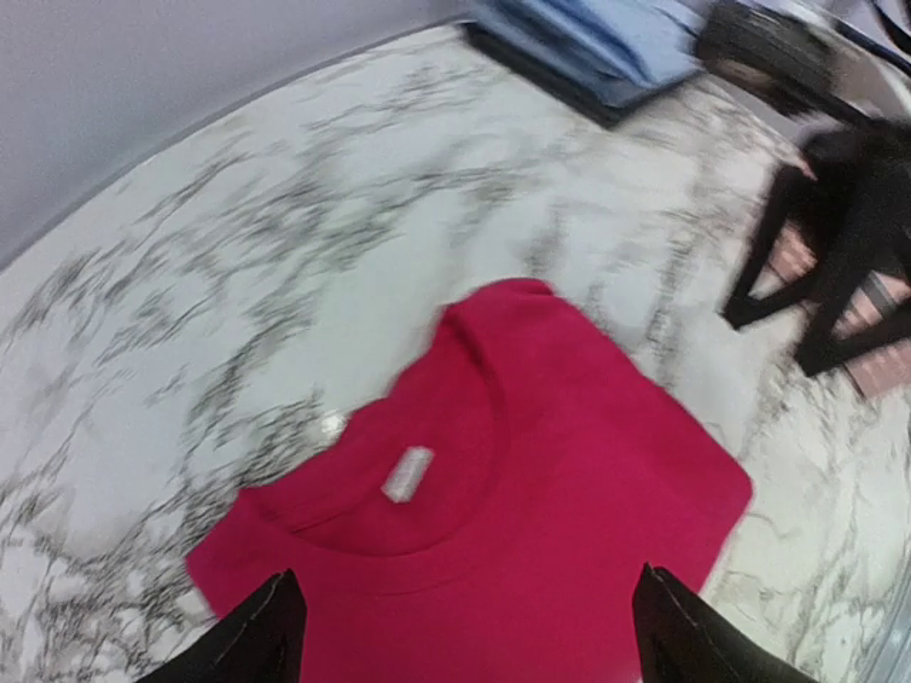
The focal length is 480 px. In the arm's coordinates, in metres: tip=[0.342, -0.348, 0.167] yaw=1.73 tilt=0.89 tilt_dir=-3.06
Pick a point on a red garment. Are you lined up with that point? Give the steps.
Red garment: at (571, 475)
Where the gripper would land if lowered vertically: (443, 583)
Error right in the image ≈ 0.067 m
Error up in the image ≈ 0.054 m
Image right, in the arm's axes = (cos(yaw), sin(yaw)) = (cos(1.73), sin(1.73)) = (-0.159, 0.987)
Image up, in the arm's axes = (-sin(yaw), cos(yaw)) = (-0.987, -0.159)
Move = error right × image right + error up × image up = 0.067 × (-0.159, 0.987) + 0.054 × (-0.987, -0.159) = (-0.064, 0.058) m
New position = tip + move = (0.342, -0.348) + (-0.064, 0.058) = (0.278, -0.290) m
Length of the move = √((-0.064)² + 0.058²) = 0.086 m
Lined up (within 0.02 m)? 0.086 ≥ 0.02, so no
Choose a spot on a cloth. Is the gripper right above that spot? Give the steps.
Cloth: at (599, 43)
Where the gripper would land if lowered vertically: (443, 583)
Error right in the image ≈ 0.131 m
Error up in the image ≈ 0.411 m
Image right, in the arm's axes = (cos(yaw), sin(yaw)) = (cos(1.73), sin(1.73)) = (-0.159, 0.987)
Image up, in the arm's axes = (-sin(yaw), cos(yaw)) = (-0.987, -0.159)
Move = error right × image right + error up × image up = 0.131 × (-0.159, 0.987) + 0.411 × (-0.987, -0.159) = (-0.426, 0.064) m
New position = tip + move = (0.342, -0.348) + (-0.426, 0.064) = (-0.084, -0.284) m
Length of the move = √((-0.426)² + 0.064²) = 0.431 m
Lined up (within 0.02 m)? 0.431 ≥ 0.02, so no
